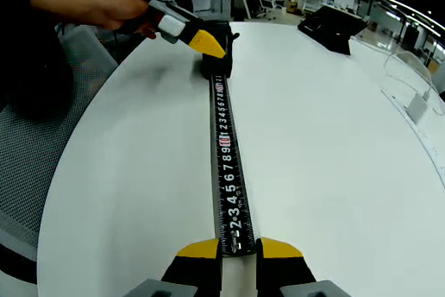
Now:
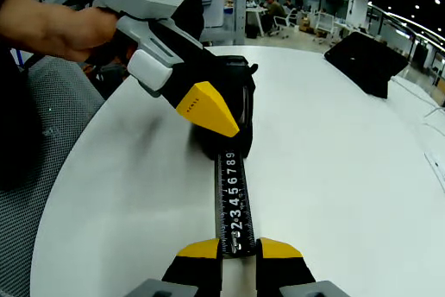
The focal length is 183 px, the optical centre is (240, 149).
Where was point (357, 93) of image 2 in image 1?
[324, 52]
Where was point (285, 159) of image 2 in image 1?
[255, 79]
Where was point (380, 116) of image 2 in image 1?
[339, 64]
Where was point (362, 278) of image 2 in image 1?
[318, 143]
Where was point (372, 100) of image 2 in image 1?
[337, 57]
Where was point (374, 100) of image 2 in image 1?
[339, 57]
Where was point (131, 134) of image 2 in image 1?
[147, 76]
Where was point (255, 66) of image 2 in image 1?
[237, 34]
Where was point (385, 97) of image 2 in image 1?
[348, 53]
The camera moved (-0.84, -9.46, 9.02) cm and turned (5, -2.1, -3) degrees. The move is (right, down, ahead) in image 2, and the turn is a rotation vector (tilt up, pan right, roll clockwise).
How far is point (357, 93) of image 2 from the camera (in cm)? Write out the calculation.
Match in image 1: (324, 52)
Lens distortion: too large to triangulate
Depth ≈ 31.9 cm
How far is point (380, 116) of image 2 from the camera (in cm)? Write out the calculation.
Match in image 1: (339, 64)
Lens distortion: too large to triangulate
Depth ≈ 26.6 cm
